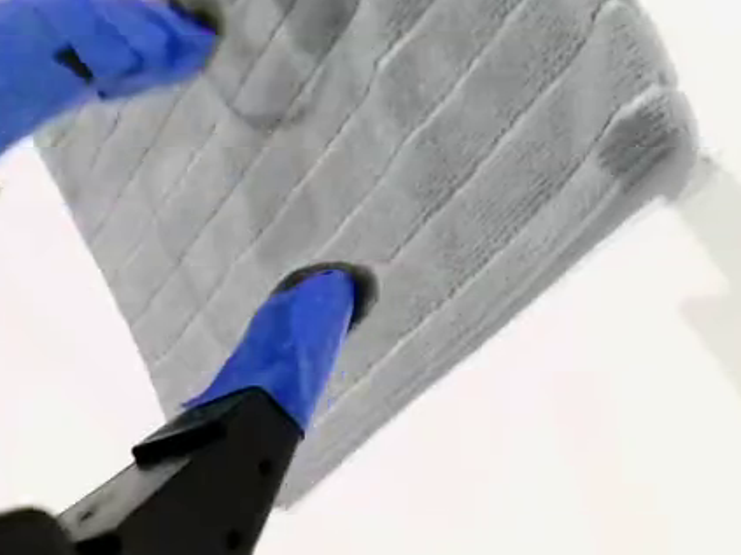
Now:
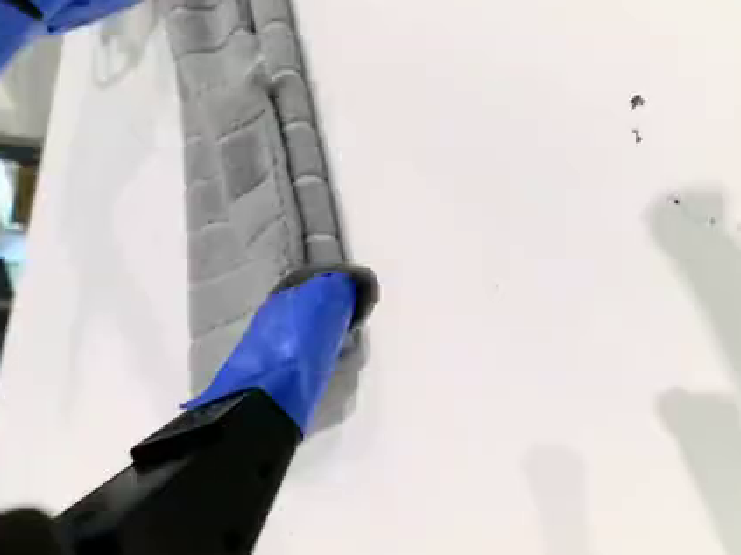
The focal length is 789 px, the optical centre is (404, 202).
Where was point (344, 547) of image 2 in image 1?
[386, 527]
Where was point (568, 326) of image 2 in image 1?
[585, 278]
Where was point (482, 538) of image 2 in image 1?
[538, 483]
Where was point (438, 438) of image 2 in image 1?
[468, 405]
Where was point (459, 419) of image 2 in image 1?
[487, 383]
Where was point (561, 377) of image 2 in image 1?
[588, 324]
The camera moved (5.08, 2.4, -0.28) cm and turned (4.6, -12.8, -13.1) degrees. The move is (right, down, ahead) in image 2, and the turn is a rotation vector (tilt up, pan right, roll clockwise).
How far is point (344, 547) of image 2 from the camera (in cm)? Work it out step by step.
In image 1: (386, 527)
Lens distortion: small
With the camera's turn undone = (386, 527) rotated by (-4.6, 12.8, 13.1) degrees = (480, 614)
Parallax in x = 480 − 344 = 136 px
Pixels from centre = 480 − 404 = 76 px
Depth = (focal length × move right − pixels from centre × move ahead) ÷ parallax = (789 × 5.08 − 76 × (-0.28)) ÷ 136 = (4008.12 − (-21.28)) ÷ 136 = 4029.4 ÷ 136 = 29.6 cm
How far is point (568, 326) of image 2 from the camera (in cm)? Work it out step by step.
In image 1: (585, 278)
Lens distortion: small
With the camera's turn undone = (585, 278) rotated by (-4.6, 12.8, 13.1) degrees = (754, 415)
Parallax in x = 754 − 568 = 186 px
Pixels from centre = 754 − 404 = 350 px
Depth = (focal length × move right − pixels from centre × move ahead) ÷ parallax = (789 × 5.08 − 350 × (-0.28)) ÷ 186 = (4008.12 − (-98)) ÷ 186 = 4106.12 ÷ 186 = 22.1 cm
